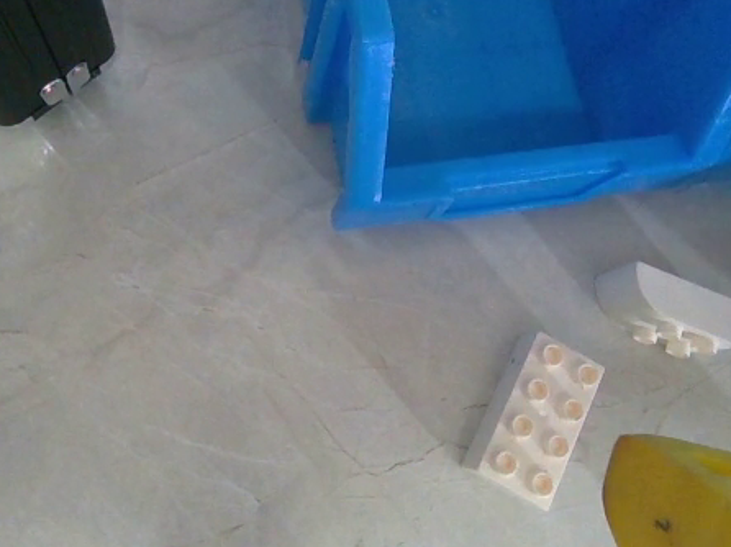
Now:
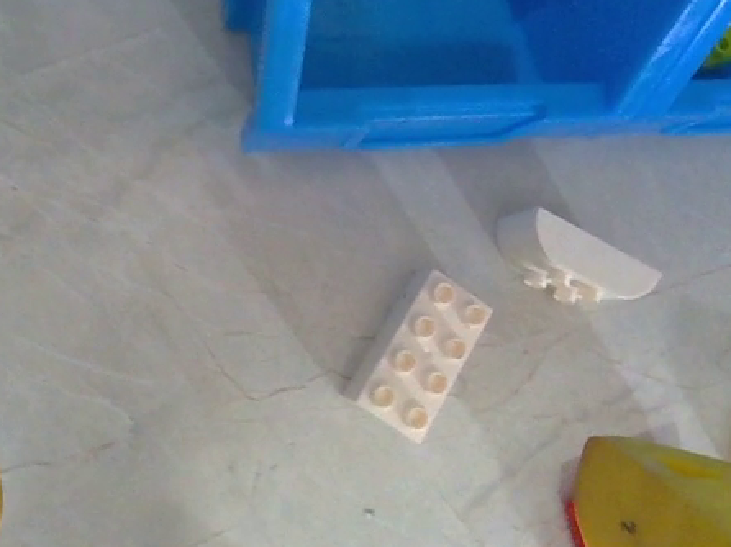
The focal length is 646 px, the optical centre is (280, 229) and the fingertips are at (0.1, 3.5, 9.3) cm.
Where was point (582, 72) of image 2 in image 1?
[656, 126]
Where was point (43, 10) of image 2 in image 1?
[151, 127]
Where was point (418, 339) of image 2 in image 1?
[532, 403]
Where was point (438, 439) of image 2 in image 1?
[566, 507]
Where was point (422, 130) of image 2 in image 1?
[504, 195]
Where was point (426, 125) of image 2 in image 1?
[508, 190]
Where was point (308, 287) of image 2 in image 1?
[416, 359]
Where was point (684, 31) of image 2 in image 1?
out of view
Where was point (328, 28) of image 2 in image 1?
[402, 112]
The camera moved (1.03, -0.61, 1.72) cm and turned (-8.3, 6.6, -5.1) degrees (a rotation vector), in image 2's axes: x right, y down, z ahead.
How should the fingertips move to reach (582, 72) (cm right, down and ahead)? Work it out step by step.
In image 1: (656, 126)
Lens distortion: small
With the camera's turn undone = (656, 126) rotated by (8.3, -6.6, 5.1) degrees = (583, 66)
Shift in y = 66 - 72 = -6 px, too small to triangulate
Estimated depth ≈ 25.6 cm
Right of the camera ≈ 12.1 cm
Down from the camera ≈ -6.3 cm
From the fingertips = (right, down, depth) - fingertips = (12.1, -6.3, 25.6) - (0.1, 3.5, 9.3) = (12.0, -9.8, 16.3) cm
Would the fingertips close on that exact spot? no
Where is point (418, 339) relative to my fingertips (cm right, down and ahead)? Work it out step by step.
In image 1: (532, 403)
Lens distortion: small
With the camera's turn undone = (532, 403) rotated by (8.3, -6.6, 5.1) degrees = (432, 318)
Shift in y = 318 - 339 = -21 px
Pixels from centre = 318 - 229 = 89 px
Depth = (focal length * move down - pixels from centre * move ahead) / shift = (646 * (-0.61) - 89 * 1.72) / (-21) = (-394.06 - 153.08) / (-21) = -547.14 / (-21) = 26.1 cm
Right of the camera = (x - centre x) * depth / focal length = (418 - 280) * 26.1 / 646 = 5.6 cm
Down from the camera = (y - centre y) * depth / focal length = (339 - 229) * 26.1 / 646 = 4.4 cm
From the fingertips = (right, down, depth) - fingertips = (5.6, 4.4, 26.1) - (0.1, 3.5, 9.3) = (5.5, 0.9, 16.8) cm
Would the fingertips close on that exact spot? no
